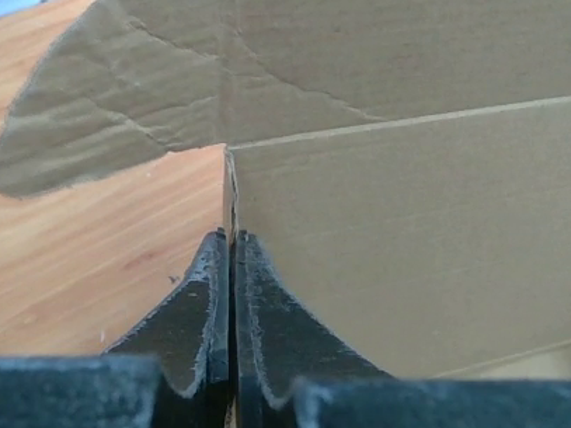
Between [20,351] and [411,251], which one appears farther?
[20,351]

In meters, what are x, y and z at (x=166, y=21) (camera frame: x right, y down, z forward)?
(-0.023, -0.036, 0.111)

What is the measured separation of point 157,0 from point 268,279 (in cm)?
5.5

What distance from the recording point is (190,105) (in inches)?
5.03

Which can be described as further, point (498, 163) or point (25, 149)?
point (498, 163)

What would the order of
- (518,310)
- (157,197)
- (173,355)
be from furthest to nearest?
(157,197) → (518,310) → (173,355)

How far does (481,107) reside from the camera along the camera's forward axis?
0.162m

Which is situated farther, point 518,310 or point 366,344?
point 518,310

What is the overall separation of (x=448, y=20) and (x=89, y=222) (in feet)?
1.113

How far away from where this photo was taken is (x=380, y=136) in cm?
15.8

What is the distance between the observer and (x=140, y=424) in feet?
0.105

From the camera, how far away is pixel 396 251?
208 mm

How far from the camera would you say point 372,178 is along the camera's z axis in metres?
0.171

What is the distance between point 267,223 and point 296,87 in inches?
1.87

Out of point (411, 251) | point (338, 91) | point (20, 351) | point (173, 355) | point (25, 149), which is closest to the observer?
point (173, 355)

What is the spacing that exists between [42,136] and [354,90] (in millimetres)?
70

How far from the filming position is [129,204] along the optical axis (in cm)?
43.4

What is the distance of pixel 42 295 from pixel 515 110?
0.324 metres

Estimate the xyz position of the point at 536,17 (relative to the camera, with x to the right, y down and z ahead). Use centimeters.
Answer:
(5.8, -4.6, 14.2)

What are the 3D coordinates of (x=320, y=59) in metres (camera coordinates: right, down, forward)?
(0.007, -0.034, 0.131)

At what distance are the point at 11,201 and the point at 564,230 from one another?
1.144ft

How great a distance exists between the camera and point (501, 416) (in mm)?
34

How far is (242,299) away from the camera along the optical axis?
101mm
